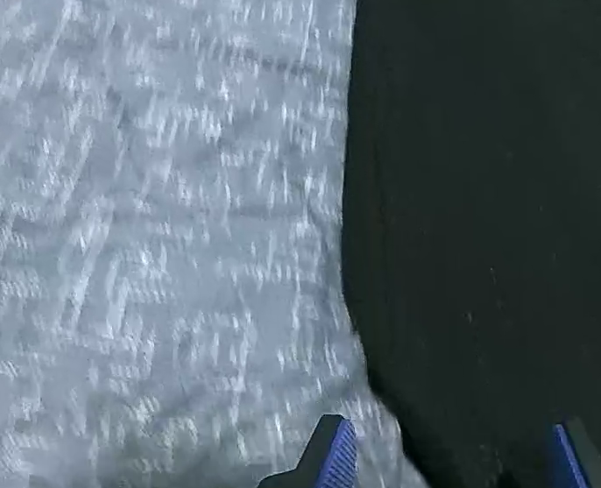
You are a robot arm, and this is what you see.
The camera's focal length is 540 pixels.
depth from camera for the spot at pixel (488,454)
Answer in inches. 5.8 in.
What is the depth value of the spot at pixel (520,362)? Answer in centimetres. 16.8 cm.
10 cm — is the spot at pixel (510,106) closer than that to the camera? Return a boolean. False
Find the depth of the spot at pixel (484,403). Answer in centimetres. 15.7 cm.
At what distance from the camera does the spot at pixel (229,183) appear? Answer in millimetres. 185 mm.
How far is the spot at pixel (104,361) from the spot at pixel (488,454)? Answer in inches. 4.5 in.
